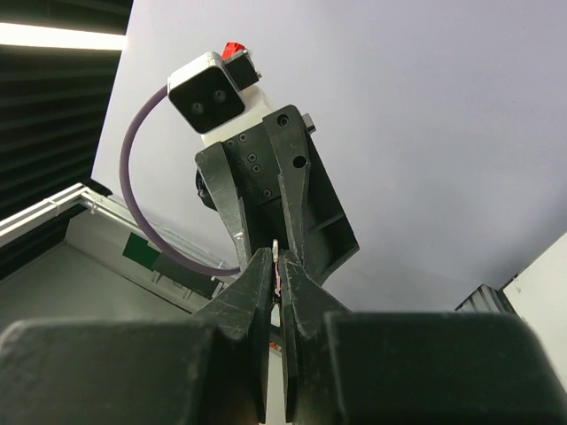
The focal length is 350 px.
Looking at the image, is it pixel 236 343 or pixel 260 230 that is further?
pixel 260 230

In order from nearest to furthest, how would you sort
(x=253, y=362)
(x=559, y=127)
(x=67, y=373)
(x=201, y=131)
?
(x=67, y=373) → (x=253, y=362) → (x=201, y=131) → (x=559, y=127)

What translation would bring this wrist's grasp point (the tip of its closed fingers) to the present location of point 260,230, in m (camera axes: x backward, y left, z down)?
(-0.068, 0.011, -0.007)

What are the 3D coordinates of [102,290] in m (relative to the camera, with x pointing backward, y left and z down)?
(-2.988, 1.547, 0.686)

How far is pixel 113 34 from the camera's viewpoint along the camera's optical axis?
2.360 m

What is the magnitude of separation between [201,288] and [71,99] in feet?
7.221

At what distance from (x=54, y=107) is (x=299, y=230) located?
2755 millimetres

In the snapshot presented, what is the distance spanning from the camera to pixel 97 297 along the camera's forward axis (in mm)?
2933

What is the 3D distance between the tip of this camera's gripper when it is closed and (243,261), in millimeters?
32

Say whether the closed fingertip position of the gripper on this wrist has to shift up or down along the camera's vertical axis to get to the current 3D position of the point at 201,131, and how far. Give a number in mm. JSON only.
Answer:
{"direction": "up", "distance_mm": 77}

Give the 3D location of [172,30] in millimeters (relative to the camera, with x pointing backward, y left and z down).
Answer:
(-659, 208, -345)

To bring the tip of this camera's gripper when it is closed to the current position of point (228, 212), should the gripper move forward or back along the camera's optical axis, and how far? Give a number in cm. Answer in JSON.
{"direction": "forward", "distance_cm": 5.4}

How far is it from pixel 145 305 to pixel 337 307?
10.770 ft

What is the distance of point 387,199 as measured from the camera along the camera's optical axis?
72.2cm

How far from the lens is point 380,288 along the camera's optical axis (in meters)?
0.814

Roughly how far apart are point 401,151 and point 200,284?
63.5 centimetres

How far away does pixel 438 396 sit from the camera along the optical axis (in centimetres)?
2.9

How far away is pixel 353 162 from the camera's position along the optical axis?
27.63 inches

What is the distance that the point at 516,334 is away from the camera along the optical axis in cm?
3.2

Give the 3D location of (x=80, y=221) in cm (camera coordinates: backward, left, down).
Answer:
(-304.8, 177.5, 9.2)

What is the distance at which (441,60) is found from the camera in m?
0.599

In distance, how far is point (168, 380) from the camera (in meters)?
0.030

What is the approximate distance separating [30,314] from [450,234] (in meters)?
3.064

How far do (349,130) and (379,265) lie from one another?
314 millimetres

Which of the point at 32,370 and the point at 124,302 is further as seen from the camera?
the point at 124,302

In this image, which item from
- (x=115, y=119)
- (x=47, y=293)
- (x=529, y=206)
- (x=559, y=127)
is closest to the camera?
(x=559, y=127)

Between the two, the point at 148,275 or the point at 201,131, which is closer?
the point at 201,131
